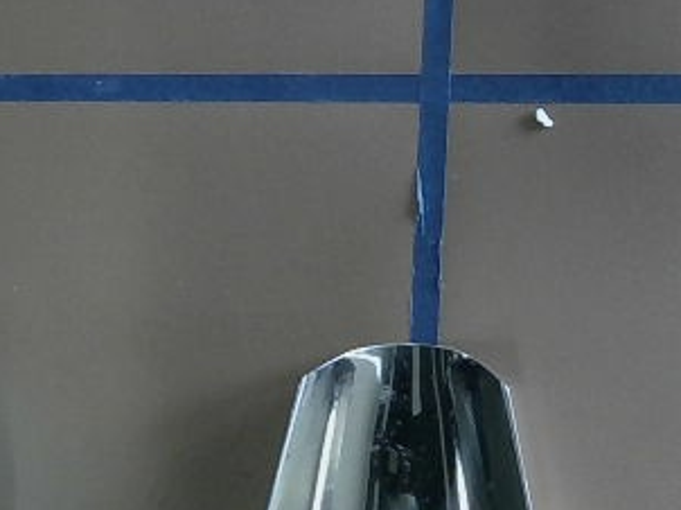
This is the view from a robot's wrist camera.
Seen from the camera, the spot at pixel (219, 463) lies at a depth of 37.2 centimeters.
